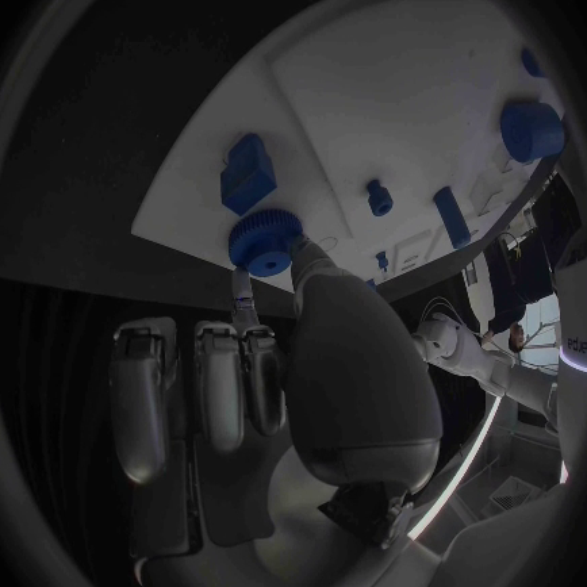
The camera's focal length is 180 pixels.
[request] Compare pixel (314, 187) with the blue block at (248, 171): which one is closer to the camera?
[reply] The blue block at (248, 171)
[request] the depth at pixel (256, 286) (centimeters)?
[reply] Approx. 22.6 cm
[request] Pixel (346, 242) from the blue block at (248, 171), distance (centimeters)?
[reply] Approx. 13.8 cm
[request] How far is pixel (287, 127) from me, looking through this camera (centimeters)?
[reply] Approx. 7.0 cm
